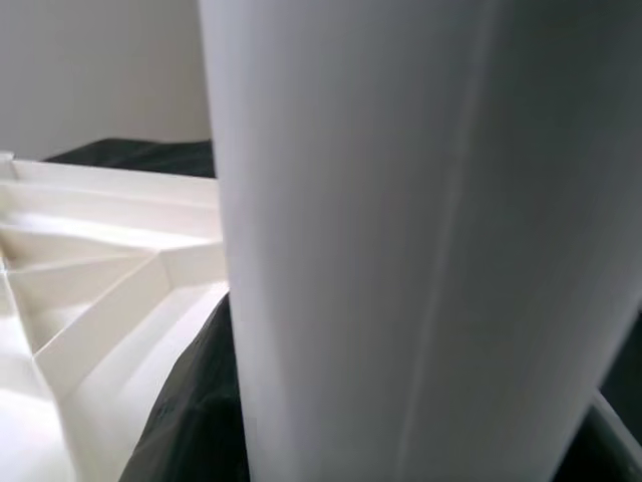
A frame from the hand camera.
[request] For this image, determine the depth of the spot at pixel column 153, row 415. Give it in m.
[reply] It's roughly 0.061 m from the lens.
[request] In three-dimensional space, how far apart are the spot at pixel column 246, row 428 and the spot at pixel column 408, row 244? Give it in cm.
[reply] ~3.9 cm
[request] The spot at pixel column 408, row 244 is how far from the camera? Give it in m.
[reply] Depth: 0.046 m.
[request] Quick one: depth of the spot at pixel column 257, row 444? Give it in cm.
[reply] It's about 6.2 cm away.
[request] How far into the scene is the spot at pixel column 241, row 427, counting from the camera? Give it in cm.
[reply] Estimated at 6.2 cm.
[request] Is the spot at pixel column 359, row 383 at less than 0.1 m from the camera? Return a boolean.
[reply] true
